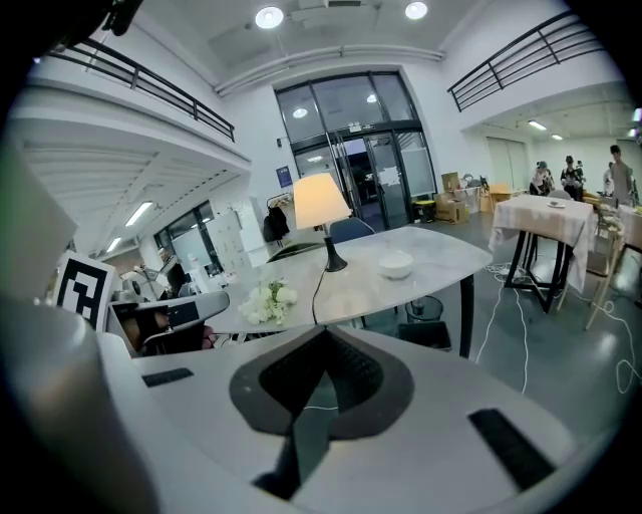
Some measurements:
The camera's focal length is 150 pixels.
How far are the surface at (188, 229) and the surface at (307, 218) from each other? Report lengths in metres. Round it.
5.1
Can you tell how far the lamp at pixel (319, 201) is from the camera? Report lengths in metres. Round it.
0.5
